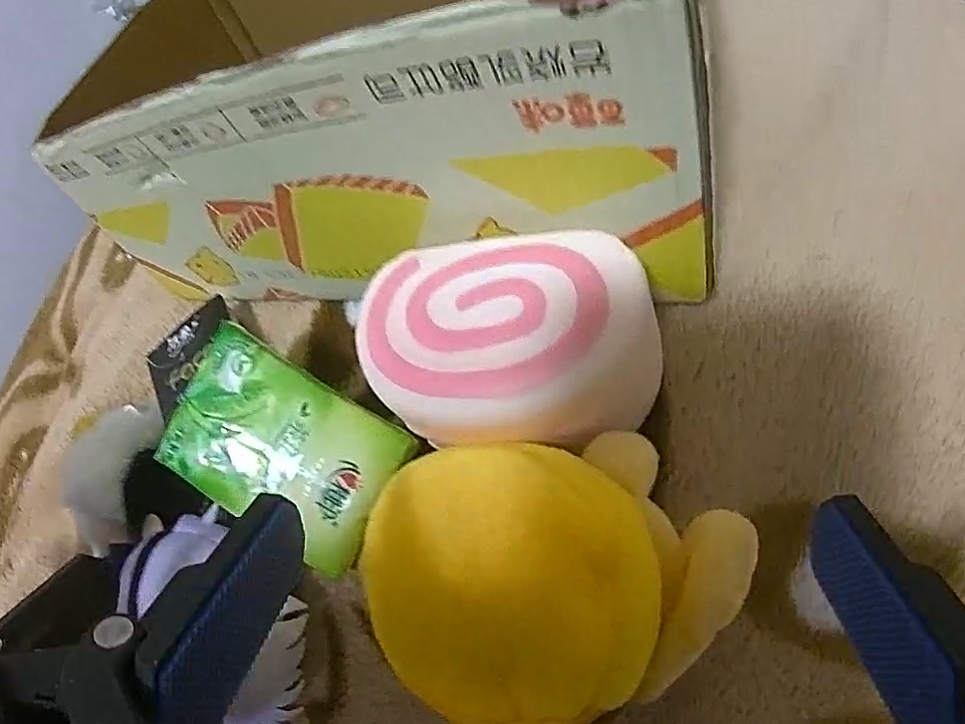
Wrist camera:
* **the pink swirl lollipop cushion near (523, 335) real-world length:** 8cm.
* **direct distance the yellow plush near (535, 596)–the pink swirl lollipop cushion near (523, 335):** 6cm.
